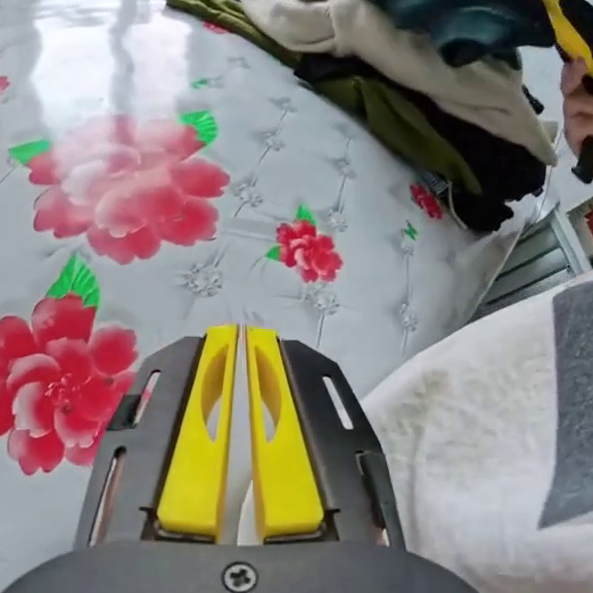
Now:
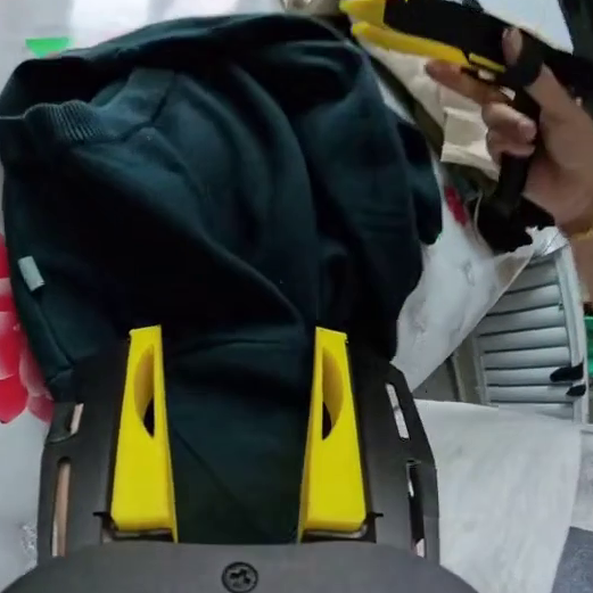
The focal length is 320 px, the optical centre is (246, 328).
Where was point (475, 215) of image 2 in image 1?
[450, 205]
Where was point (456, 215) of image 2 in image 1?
[430, 210]
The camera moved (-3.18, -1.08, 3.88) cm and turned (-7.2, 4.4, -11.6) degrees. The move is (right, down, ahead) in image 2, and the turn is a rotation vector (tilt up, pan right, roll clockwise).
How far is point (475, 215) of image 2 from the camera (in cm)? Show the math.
In image 1: (450, 205)
Lens distortion: too large to triangulate
Depth ≈ 53.3 cm
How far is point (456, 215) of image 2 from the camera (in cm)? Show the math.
In image 1: (430, 210)
Lens distortion: too large to triangulate
Depth ≈ 50.5 cm
